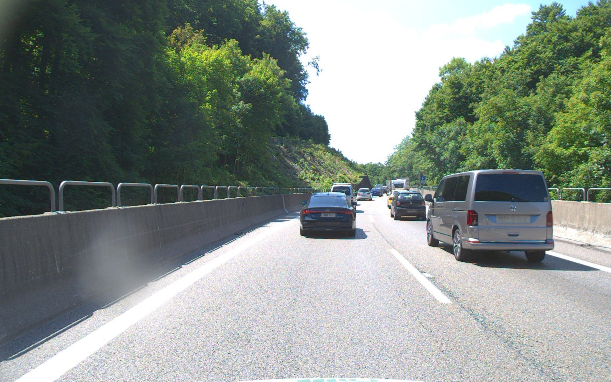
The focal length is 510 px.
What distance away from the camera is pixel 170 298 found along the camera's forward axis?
690cm

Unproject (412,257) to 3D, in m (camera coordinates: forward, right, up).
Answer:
(11.49, 2.28, -1.49)

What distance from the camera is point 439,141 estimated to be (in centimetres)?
6937

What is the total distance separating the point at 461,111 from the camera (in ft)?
238

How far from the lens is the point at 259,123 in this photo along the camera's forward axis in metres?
76.9

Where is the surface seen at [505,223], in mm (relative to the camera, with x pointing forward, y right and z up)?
(10220, 3887, -679)

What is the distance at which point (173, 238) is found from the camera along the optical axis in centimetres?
1108

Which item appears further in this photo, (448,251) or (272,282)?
(448,251)

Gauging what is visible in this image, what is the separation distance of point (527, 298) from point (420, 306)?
1.74 meters

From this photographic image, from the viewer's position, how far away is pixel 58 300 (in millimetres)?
6025

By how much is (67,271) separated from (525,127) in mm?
39483

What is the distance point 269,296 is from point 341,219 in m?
8.97

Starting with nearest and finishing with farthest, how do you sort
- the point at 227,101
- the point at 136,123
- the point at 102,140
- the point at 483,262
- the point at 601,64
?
1. the point at 483,262
2. the point at 601,64
3. the point at 102,140
4. the point at 136,123
5. the point at 227,101

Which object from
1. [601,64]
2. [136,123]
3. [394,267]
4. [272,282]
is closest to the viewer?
[272,282]

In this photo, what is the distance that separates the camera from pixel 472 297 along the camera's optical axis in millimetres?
7246

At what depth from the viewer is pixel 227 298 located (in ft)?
22.9

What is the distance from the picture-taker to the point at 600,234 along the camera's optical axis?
581 inches

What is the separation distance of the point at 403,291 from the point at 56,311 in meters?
4.64

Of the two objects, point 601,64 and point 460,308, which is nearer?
point 460,308

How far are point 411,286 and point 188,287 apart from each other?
11.4ft

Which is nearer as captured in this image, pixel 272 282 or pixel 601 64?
pixel 272 282

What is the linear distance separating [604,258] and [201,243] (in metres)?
9.43

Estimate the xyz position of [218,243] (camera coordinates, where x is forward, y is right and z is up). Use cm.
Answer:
(1416, -253, -147)
